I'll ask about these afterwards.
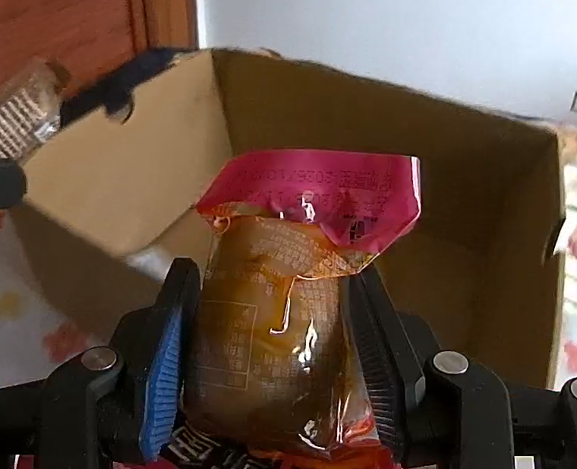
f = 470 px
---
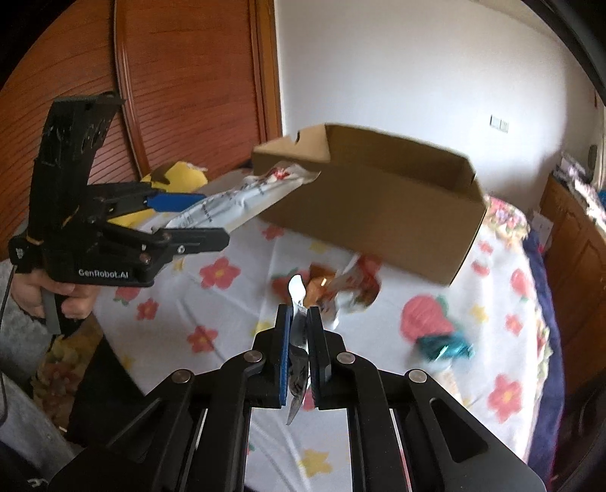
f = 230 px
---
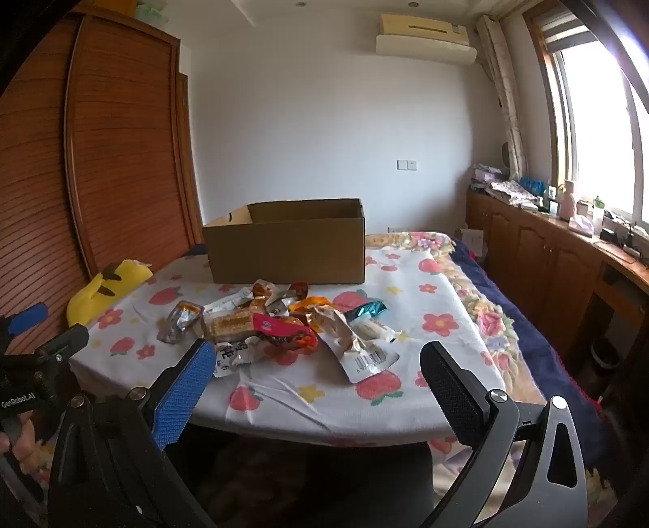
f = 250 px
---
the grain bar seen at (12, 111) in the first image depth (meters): 0.139
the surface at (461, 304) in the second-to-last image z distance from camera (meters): 0.234
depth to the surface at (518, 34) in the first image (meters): 1.549
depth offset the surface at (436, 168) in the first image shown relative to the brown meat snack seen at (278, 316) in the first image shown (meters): 0.264
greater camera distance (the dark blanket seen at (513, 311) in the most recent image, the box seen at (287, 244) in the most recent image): dark blanket
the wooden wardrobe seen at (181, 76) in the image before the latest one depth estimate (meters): 0.626
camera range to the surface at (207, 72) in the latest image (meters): 1.681
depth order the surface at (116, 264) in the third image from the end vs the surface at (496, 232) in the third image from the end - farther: surface at (496, 232) in the third image from the end
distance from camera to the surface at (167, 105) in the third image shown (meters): 0.941
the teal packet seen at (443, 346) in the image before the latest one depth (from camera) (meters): 0.180
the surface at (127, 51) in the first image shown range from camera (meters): 1.087
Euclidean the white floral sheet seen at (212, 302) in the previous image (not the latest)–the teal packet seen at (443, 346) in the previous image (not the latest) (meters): 0.254
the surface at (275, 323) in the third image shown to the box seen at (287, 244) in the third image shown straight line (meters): 0.200
